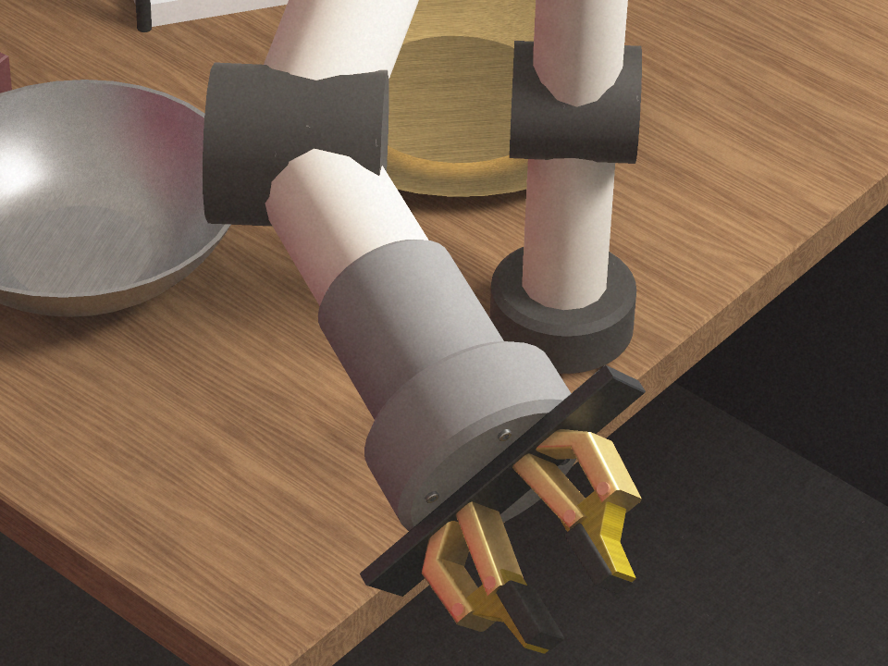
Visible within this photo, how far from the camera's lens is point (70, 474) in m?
1.574

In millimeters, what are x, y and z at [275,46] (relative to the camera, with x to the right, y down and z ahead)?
(-63, -106, 1136)

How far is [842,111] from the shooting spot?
71.23 inches

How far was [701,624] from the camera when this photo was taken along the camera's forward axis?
2.448 metres

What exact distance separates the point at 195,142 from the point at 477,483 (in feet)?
2.303

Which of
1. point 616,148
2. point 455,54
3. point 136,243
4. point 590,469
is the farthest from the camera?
point 455,54

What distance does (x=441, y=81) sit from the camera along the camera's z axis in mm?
1816

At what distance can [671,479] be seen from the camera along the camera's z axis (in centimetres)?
256.8

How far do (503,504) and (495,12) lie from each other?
835 mm

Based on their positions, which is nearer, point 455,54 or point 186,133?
point 186,133

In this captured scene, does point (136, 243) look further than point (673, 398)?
No

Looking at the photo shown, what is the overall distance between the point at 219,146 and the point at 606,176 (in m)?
0.491

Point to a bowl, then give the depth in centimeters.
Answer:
(98, 196), 173.0 centimeters

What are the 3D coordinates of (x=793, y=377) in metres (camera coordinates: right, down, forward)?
(0.290, 0.037, 2.546)

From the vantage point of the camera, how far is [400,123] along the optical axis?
1786 millimetres

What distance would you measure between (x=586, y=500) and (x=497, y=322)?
61.3 cm

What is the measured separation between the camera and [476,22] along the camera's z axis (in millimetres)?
1854

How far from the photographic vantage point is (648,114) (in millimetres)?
1804
